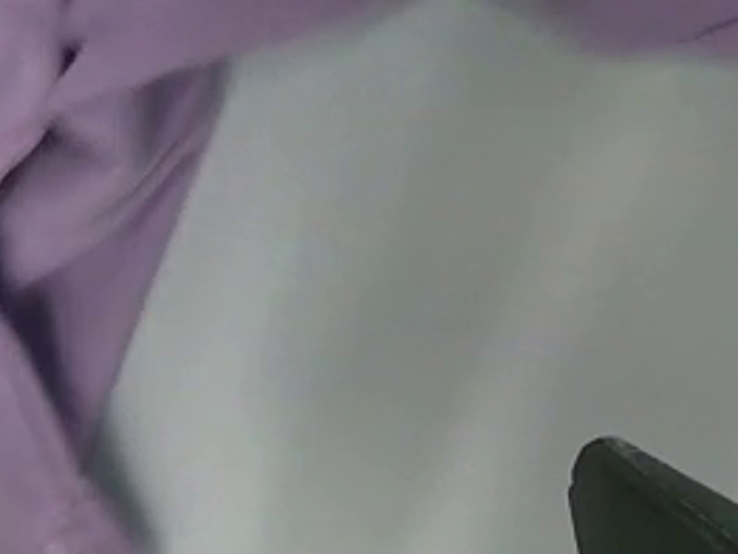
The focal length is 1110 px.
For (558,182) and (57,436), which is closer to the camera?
(558,182)

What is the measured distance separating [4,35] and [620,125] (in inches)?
5.63

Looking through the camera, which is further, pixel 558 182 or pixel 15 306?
pixel 15 306

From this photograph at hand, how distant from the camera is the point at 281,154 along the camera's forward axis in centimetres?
23.9

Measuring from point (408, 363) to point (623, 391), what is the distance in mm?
43

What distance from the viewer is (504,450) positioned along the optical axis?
22.3 cm

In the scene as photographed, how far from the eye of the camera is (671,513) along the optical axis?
119 millimetres

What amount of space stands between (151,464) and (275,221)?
6.3cm

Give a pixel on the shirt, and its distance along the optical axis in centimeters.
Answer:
(15, 137), 25.6 centimeters

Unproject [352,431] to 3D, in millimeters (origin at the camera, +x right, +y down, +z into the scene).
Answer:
(-4, 32, 233)

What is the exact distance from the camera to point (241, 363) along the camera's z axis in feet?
0.792

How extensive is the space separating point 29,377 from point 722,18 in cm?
16.5

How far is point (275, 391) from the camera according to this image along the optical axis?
0.239 m

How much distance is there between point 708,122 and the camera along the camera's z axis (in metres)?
0.211

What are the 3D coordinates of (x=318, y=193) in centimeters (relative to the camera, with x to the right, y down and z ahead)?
(-1.2, -1.8, 23.6)

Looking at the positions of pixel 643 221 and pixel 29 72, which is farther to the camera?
pixel 29 72

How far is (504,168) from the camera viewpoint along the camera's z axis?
0.223m

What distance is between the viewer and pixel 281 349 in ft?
0.783
